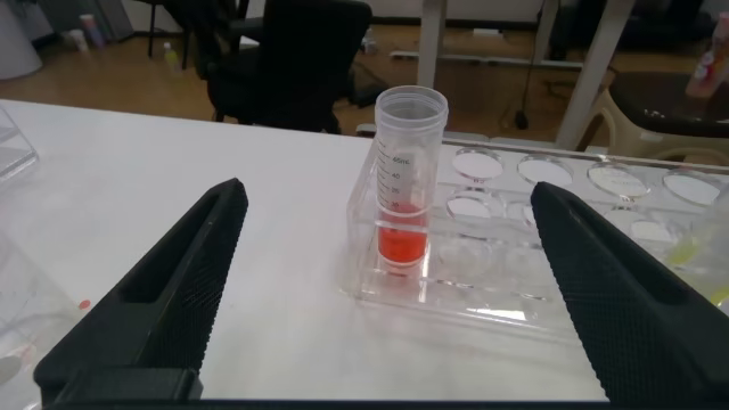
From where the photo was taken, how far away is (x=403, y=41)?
2.594 meters

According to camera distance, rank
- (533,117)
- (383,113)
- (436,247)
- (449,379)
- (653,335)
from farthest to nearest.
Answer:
(533,117), (436,247), (449,379), (383,113), (653,335)

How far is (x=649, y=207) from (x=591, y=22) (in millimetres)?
2737

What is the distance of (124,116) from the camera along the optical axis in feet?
1.342

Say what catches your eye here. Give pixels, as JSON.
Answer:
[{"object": "clear rack", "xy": [514, 262]}]

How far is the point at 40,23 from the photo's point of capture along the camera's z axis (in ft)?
8.924

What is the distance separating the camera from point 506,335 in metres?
0.206

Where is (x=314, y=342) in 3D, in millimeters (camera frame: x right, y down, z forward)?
(-26, 75, 208)

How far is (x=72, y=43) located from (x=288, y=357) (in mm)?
3519

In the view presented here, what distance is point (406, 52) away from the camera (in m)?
2.372

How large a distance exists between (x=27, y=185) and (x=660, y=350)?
1.436 ft

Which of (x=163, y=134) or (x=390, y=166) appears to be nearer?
(x=390, y=166)

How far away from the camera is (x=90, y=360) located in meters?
0.074

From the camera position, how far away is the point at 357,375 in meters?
0.194

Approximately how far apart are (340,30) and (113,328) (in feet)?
2.930

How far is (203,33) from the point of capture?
0.872 meters

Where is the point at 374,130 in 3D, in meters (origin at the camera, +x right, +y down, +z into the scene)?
(0.055, -0.355, 1.676)

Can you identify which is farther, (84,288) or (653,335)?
(84,288)
